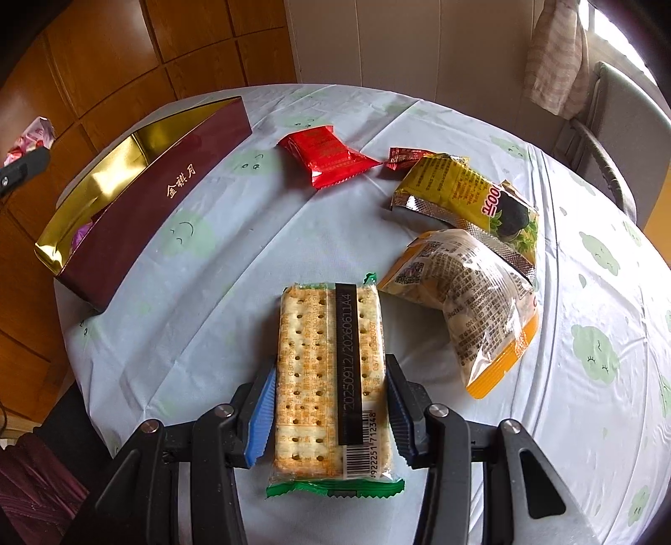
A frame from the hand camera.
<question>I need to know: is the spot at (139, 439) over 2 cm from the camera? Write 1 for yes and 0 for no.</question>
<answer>1</answer>
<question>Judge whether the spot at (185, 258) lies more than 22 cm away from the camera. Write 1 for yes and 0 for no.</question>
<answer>0</answer>
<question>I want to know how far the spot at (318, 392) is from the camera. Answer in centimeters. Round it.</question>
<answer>10</answer>
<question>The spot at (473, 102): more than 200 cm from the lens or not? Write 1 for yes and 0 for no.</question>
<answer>0</answer>
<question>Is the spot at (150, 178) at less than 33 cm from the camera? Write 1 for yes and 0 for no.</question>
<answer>1</answer>
